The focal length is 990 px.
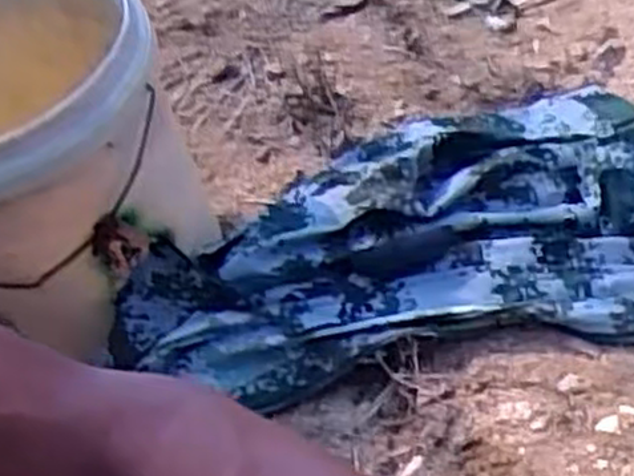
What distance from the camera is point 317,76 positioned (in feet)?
4.902

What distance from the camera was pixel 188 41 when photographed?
67.48 inches

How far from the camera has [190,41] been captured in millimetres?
1717

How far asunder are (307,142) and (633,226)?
1.607ft

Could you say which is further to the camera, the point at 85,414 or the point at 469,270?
the point at 469,270

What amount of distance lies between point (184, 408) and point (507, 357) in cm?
69.0

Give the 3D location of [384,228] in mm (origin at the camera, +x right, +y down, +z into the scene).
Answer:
(74, -11, 1082)

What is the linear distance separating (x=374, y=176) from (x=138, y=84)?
0.897ft

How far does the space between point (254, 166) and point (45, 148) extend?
1.317 feet

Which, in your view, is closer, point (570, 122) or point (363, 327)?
point (363, 327)

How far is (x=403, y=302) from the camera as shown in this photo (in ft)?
3.426

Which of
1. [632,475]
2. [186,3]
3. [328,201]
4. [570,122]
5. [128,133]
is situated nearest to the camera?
[632,475]

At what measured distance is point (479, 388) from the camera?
98.2 cm

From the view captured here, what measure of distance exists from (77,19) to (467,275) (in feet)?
1.915

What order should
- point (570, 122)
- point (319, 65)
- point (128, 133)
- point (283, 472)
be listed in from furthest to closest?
point (319, 65) → point (570, 122) → point (128, 133) → point (283, 472)

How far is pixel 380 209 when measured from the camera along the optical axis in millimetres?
1087

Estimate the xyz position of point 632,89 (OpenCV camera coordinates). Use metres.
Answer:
(0.469, -0.222, 1.438)

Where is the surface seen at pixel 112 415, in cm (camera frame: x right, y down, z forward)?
(-6.8, 5.9, 34.0)

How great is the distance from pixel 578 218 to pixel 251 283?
1.240 ft

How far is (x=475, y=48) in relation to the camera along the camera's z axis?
5.408 ft

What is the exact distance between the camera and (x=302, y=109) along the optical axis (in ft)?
4.698

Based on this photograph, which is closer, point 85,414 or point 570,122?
point 85,414

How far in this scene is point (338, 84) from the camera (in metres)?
1.477
